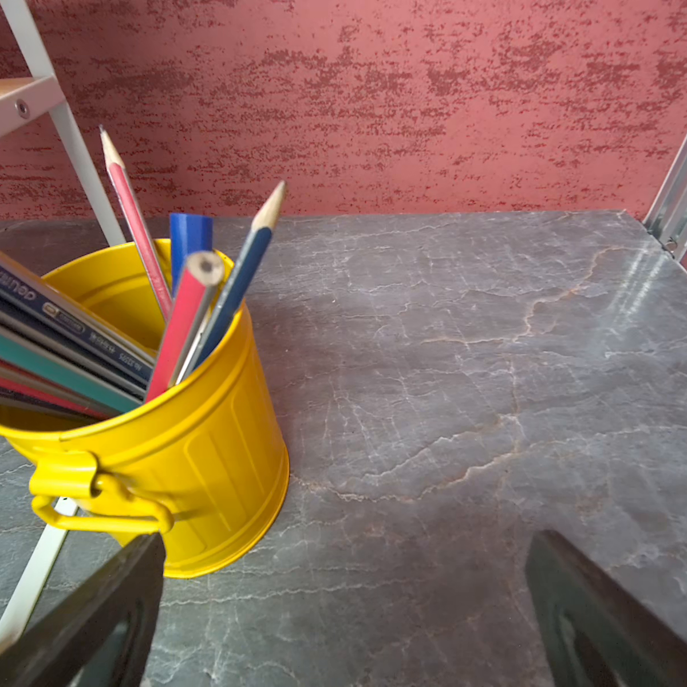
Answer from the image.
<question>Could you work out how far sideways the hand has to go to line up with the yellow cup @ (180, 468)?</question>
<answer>5.5 cm to the left, more or less.</answer>
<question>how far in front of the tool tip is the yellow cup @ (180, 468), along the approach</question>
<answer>I'd say 3.5 cm.</answer>
